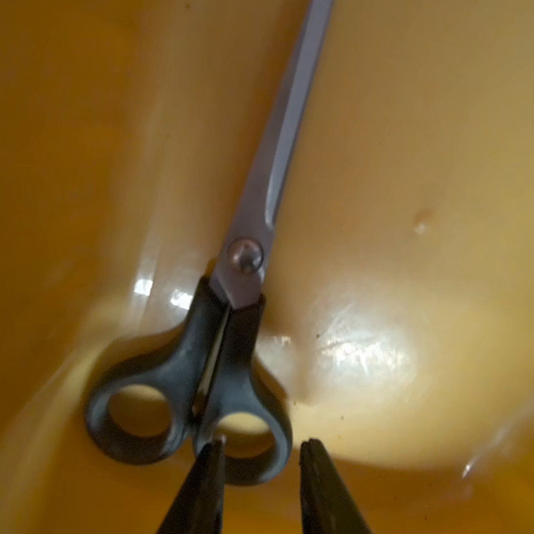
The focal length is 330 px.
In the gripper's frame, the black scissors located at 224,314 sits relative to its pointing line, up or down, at 3.9 centimeters up.
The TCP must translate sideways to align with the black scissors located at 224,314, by 1.0 centimeters to the left.
